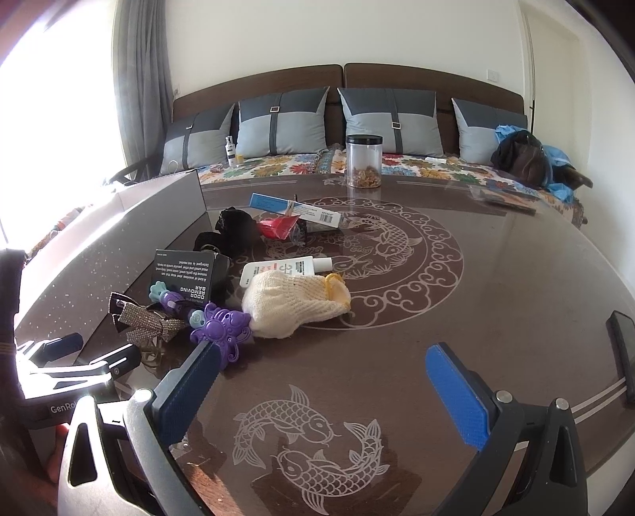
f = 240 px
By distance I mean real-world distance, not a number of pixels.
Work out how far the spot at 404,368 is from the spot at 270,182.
That's roughly 567 mm.
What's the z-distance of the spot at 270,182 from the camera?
Around 609 mm.
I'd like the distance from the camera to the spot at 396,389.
I'd say 174 mm.
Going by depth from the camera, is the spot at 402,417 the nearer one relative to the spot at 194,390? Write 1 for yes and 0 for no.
0
